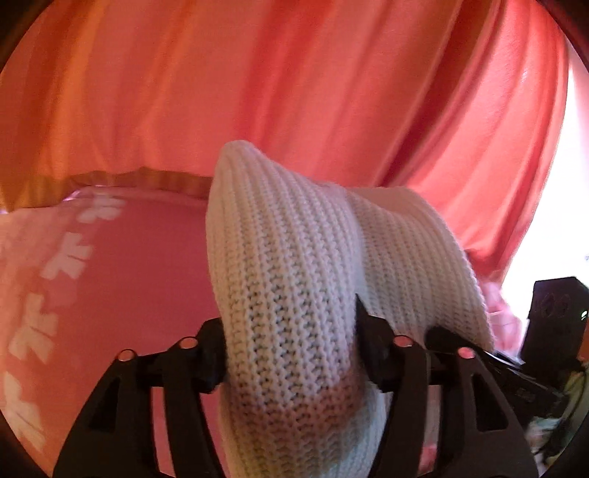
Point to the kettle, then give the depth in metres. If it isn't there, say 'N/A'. N/A
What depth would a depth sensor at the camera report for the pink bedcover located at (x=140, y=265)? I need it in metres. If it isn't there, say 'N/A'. 0.31 meters
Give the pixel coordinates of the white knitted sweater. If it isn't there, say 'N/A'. (x=295, y=279)
